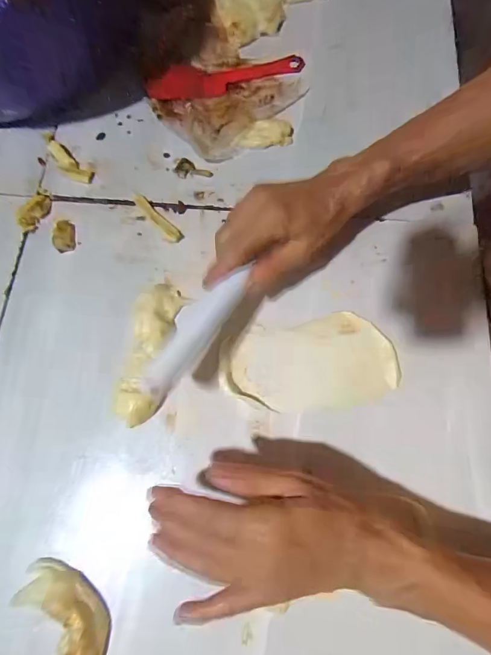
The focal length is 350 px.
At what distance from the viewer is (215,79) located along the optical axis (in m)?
0.437

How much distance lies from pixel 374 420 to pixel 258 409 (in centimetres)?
10.9

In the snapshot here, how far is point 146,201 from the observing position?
39.9 cm

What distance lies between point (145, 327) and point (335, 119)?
0.368 m

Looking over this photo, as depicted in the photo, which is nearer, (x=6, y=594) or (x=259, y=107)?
(x=6, y=594)

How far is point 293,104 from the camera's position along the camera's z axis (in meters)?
0.445

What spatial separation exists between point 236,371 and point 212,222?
17.1 cm

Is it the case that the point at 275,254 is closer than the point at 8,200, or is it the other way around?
the point at 275,254

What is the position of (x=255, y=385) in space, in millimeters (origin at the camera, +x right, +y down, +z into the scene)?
(9, 55, 337)

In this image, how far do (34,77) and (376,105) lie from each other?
40.2cm

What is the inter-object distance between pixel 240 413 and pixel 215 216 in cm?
21.7

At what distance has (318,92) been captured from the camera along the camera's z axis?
0.436m

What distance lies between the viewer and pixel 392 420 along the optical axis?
1.087ft

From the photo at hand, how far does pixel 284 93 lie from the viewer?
1.432ft

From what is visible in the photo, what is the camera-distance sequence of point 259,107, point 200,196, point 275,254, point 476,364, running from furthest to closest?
point 259,107, point 200,196, point 476,364, point 275,254

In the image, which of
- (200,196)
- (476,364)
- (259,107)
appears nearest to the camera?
(476,364)

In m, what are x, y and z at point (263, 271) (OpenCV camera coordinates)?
(0.016, -0.050, 0.311)

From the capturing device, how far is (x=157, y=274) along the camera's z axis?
38.2 centimetres

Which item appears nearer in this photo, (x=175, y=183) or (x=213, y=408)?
(x=213, y=408)

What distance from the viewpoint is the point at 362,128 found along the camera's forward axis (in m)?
0.474

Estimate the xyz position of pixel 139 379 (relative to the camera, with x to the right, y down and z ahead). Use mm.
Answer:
(-101, 49, 334)

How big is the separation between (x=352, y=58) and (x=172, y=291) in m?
0.335

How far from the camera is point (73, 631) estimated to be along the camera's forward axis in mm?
274
